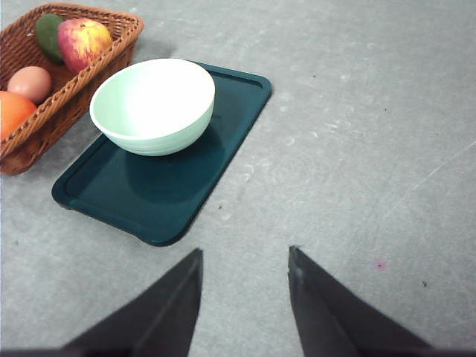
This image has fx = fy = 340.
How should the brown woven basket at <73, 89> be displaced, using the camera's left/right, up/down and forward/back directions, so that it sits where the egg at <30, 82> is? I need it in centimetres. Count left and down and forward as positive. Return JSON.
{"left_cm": 7.4, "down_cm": -2.0, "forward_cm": 3.9}
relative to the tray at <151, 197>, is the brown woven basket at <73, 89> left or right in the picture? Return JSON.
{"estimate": "left"}
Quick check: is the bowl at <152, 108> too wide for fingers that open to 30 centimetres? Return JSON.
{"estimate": false}
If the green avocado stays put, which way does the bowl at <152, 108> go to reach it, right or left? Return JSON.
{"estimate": "left"}
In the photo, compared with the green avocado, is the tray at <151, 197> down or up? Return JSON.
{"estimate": "down"}
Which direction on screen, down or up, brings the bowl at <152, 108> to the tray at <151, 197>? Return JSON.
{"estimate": "down"}
